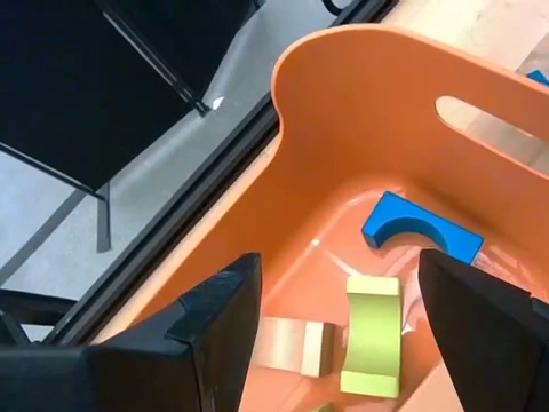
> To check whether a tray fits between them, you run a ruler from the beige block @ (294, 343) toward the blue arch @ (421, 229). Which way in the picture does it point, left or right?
Right.
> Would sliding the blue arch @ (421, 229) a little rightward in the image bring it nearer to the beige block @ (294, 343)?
No.
